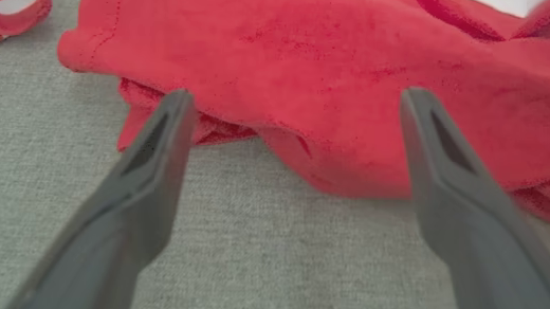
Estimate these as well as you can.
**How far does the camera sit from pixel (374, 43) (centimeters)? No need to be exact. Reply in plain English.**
Maybe 18 centimetres.

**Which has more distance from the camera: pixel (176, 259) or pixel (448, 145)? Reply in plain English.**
Pixel (176, 259) lies farther out.

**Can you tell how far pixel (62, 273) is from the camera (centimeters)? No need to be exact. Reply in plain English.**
Roughly 7 centimetres.

